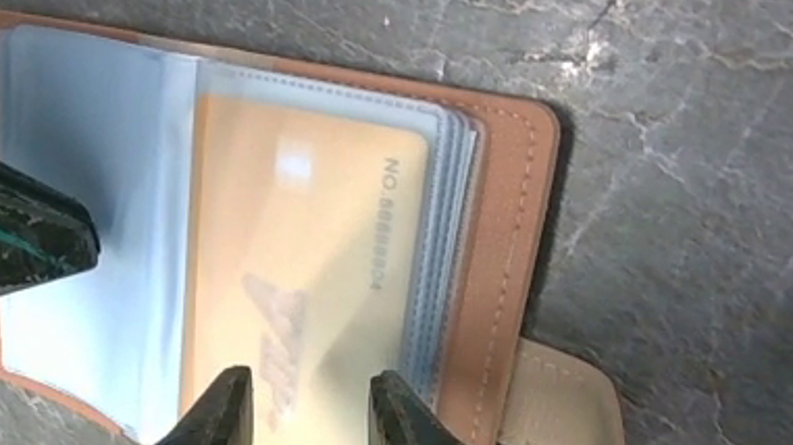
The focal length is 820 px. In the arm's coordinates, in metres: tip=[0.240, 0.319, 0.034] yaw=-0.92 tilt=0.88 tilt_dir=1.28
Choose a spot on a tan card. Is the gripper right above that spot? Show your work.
Tan card: pixel (307, 196)
Spot straight below the gripper: (355, 366)
Offset right in the picture ≈ -0.011 m
Offset up in the picture ≈ 0.033 m
Picture right, in the arm's axes = (cos(yaw), sin(yaw)) = (cos(-0.92), sin(-0.92)) = (0.606, -0.796)
Picture up, in the arm's axes = (-sin(yaw), cos(yaw)) = (0.796, 0.606)
Move = offset right × picture right + offset up × picture up = -0.011 × (0.606, -0.796) + 0.033 × (0.796, 0.606) = (0.020, 0.029) m
Target = tip + move = (0.240, 0.319) + (0.020, 0.029) = (0.260, 0.348) m
Distance to move = √(0.020² + 0.029²) = 0.035 m
Lined up (within 0.02 m)? 0.035 ≥ 0.02, so no
